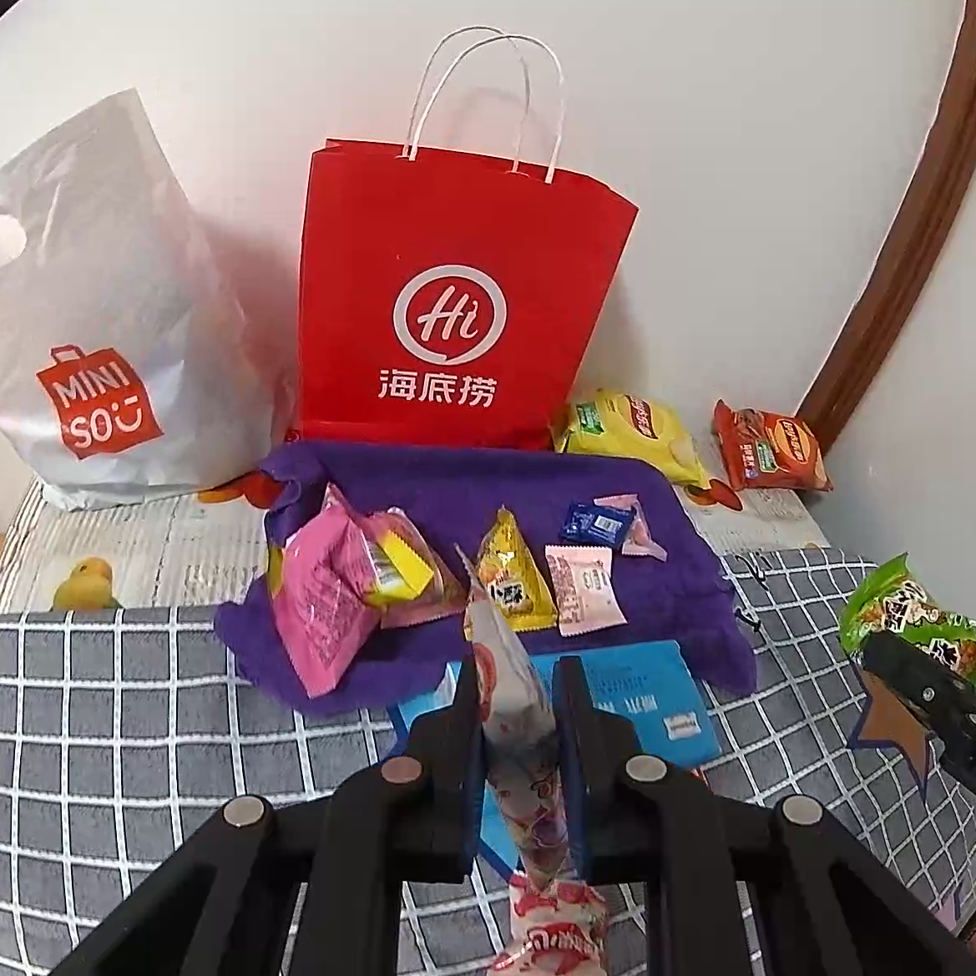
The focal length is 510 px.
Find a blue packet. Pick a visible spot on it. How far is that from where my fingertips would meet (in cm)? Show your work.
Where the fingertips would meet: at (518, 675), depth ≈ 13.1 cm
Blue packet: at (590, 523), depth ≈ 43.0 cm
Forward = object depth − fingertip depth = 43.0 − 13.1 = 29.9 cm
Right of the fingertips ≈ 6.0 cm
Down from the fingertips ≈ -4.9 cm
Total distance = √(forward² + right² + down²) = √(29.9² + 6.0² + (-4.9)²) = 30.9 cm
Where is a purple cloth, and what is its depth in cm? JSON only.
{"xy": [451, 490], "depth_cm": 44.4}
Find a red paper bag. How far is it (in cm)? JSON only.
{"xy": [455, 279], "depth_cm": 33.1}
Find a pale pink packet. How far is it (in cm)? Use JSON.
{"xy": [580, 568], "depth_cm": 39.9}
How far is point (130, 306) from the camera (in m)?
0.223
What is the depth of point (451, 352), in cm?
37.8
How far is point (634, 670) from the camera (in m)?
0.300
